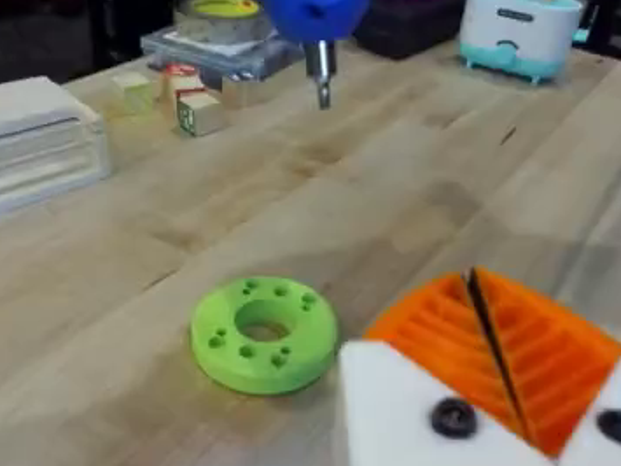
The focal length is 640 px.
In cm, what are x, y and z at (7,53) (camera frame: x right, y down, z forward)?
(-141.8, -83.8, 304.1)

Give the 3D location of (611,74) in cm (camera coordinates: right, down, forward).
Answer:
(39.2, -20.6, 83.8)

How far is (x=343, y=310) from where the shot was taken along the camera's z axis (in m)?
0.427

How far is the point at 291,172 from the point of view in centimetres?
57.4

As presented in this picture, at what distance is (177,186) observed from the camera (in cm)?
54.2

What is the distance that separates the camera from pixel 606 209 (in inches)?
21.98

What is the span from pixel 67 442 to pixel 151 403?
47mm

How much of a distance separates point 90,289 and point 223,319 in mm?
106

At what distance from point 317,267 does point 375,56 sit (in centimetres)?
44.8

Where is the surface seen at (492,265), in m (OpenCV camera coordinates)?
(0.137, 0.025, 0.479)

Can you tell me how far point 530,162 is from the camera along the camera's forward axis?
622mm

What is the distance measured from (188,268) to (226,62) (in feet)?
1.033

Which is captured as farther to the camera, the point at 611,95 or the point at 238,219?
the point at 611,95

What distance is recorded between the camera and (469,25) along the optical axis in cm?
78.8

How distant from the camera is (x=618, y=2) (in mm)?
1562

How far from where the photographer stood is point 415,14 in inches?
31.24

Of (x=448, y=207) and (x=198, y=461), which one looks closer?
(x=198, y=461)

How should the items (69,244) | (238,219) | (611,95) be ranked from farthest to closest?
1. (611,95)
2. (238,219)
3. (69,244)

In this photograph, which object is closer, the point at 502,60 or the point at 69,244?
the point at 69,244

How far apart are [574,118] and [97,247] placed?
1.755 feet

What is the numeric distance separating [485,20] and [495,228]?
0.358 metres

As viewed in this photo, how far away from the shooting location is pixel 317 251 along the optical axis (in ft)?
1.576

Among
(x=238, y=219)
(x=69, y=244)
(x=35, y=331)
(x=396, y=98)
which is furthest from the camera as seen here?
(x=396, y=98)
